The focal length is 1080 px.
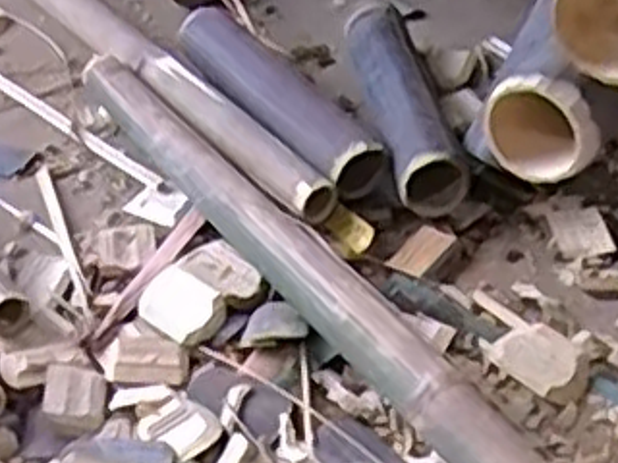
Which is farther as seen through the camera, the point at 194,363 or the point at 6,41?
the point at 6,41

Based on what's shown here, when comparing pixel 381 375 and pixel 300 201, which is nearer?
pixel 381 375

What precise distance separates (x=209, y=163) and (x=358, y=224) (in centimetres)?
12.3

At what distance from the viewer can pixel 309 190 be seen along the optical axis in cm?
81.1

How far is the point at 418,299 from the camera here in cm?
78.0

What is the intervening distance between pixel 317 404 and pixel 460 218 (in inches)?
8.38

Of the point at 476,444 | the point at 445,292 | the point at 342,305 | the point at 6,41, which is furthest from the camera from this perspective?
the point at 6,41

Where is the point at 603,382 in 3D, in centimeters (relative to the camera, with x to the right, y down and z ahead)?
(19.1, 9.9, 72.3)

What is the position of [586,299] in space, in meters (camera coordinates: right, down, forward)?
(0.196, 0.049, 0.787)

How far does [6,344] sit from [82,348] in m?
0.06

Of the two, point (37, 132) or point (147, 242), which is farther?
point (37, 132)

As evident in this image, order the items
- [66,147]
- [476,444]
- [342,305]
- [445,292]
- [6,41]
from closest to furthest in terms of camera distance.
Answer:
[476,444] < [342,305] < [445,292] < [66,147] < [6,41]

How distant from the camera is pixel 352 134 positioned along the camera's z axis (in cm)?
83.5

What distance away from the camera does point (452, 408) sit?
0.64m

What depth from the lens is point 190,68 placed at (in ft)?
3.13

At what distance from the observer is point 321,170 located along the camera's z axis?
82.1cm

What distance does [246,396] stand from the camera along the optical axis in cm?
70.7

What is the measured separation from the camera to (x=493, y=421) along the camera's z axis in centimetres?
63.2

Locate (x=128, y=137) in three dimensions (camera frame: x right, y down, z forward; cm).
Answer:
(-15.1, -7.9, 90.2)

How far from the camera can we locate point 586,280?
0.80 meters

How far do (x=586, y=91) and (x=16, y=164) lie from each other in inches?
20.55

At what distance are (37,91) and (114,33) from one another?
0.298 feet

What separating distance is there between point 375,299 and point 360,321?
0.079 ft
